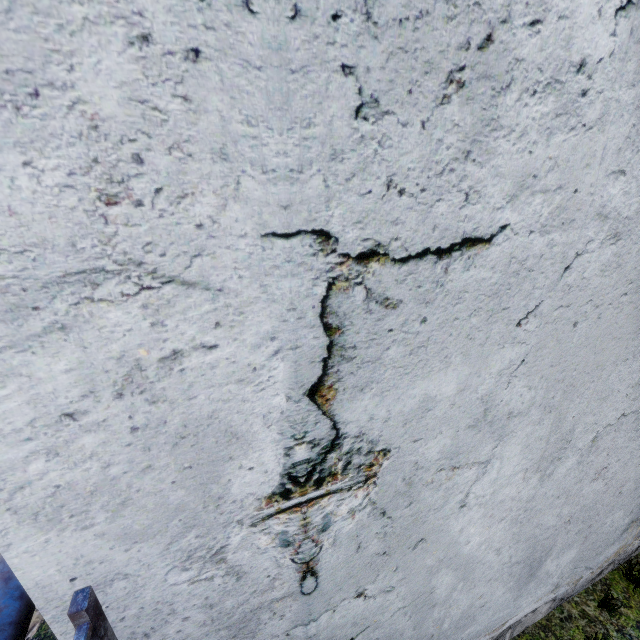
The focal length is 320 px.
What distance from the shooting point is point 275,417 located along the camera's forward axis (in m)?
1.46

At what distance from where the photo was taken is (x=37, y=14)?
766 mm

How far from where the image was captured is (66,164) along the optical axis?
88 centimetres

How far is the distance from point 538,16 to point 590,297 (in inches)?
62.1

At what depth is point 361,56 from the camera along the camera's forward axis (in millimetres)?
1057

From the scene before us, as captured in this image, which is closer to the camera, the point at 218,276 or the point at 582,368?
the point at 218,276

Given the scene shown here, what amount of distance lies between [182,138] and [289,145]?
33 cm

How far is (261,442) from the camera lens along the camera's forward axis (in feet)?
4.87

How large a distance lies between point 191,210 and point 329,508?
1.72 meters

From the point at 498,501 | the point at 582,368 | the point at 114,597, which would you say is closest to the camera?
the point at 114,597

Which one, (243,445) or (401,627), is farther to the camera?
(401,627)

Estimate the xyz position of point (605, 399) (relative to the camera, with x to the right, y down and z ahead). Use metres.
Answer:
(2.37, 0.66, 2.65)

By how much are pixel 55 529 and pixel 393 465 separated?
1.62 metres

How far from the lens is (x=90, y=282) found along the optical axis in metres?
1.00

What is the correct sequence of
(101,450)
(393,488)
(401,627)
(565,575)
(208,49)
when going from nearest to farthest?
(208,49), (101,450), (393,488), (401,627), (565,575)

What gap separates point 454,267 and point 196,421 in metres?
1.35

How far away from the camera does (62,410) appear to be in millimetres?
1111

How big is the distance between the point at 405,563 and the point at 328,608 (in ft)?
2.09

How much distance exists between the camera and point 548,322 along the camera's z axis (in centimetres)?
197

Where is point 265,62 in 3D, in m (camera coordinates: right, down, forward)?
(-0.16, -0.78, 0.97)

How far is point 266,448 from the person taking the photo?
4.95ft

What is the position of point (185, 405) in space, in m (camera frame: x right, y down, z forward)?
(-0.54, 0.34, 1.28)
